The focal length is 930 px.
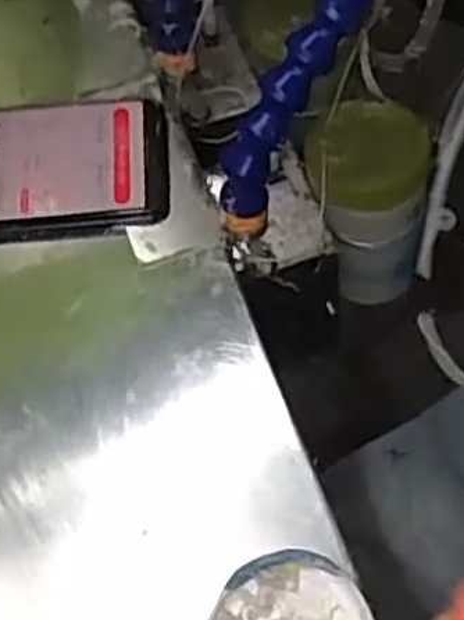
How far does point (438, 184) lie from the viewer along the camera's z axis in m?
0.55

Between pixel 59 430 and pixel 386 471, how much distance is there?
23.5 centimetres

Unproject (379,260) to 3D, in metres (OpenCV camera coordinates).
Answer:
(0.097, -0.032, 0.601)

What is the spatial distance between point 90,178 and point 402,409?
639mm

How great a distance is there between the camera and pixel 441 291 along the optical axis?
4.049ft

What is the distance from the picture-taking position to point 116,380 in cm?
46.5

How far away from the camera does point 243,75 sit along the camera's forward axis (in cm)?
61.0

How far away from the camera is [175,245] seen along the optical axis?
1.608 ft

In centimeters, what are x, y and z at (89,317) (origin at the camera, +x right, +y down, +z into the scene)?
(-7.1, 0.4, 48.1)

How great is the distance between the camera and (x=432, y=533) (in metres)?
0.55

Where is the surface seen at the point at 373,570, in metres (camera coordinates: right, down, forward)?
(0.087, 0.160, 0.559)

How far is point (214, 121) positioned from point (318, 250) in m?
0.11

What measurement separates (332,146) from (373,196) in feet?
0.13

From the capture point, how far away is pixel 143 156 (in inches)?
19.68

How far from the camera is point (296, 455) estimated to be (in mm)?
441

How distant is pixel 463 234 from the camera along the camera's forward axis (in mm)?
1234
